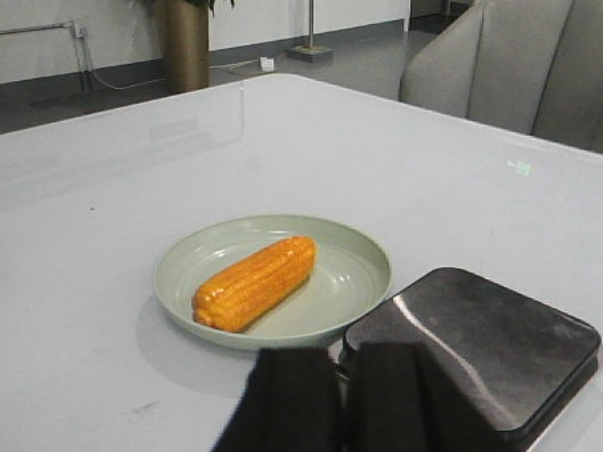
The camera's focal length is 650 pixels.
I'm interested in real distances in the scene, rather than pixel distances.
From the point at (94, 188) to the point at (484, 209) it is 43.9 cm.
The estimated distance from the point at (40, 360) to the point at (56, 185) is 32.1 cm.
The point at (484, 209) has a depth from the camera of 71.4 cm.
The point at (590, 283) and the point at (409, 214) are 19.7 cm apart.
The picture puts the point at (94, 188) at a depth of 75.6 cm.
